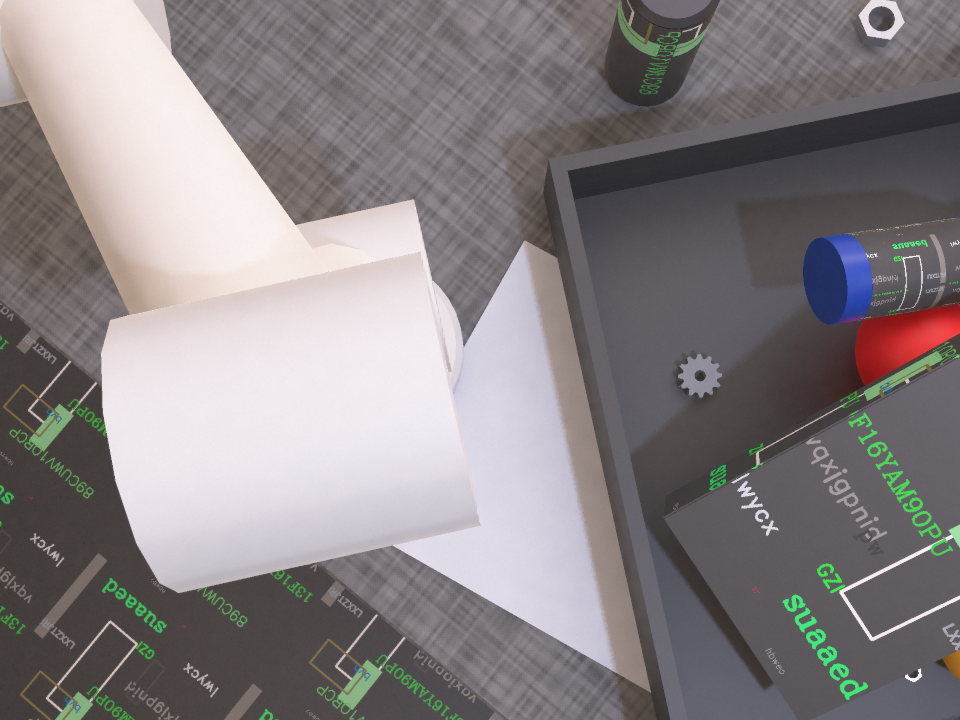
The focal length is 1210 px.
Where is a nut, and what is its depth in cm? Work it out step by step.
Location: (883, 11)
Edge pixels: (862, 10), (893, 35)
Span in the image = √((893 − 862)² + (35 − 10)²) = 40 px
Real span ≈ 2.6 cm
Distance = focal length × real span / span in the image = 1210 × 2.6 / 40 = 78.7 cm
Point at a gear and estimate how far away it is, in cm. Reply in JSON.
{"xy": [707, 376], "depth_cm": 74.6}
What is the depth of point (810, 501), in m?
0.65
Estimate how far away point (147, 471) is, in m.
0.32
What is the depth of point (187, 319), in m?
0.34
